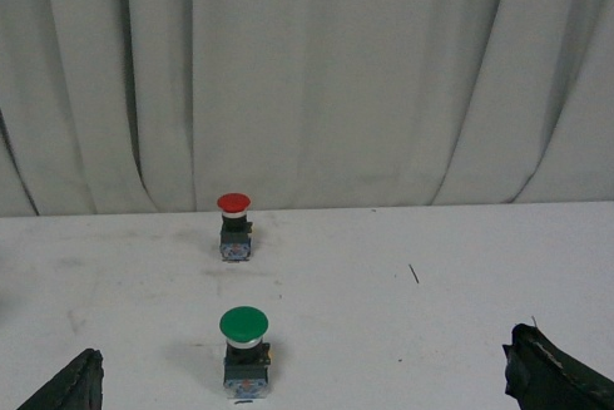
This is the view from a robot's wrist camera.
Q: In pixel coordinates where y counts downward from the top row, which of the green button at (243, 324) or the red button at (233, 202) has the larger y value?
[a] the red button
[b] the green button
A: [b]
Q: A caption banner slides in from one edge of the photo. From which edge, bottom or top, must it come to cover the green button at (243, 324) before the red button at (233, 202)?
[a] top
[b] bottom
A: [b]
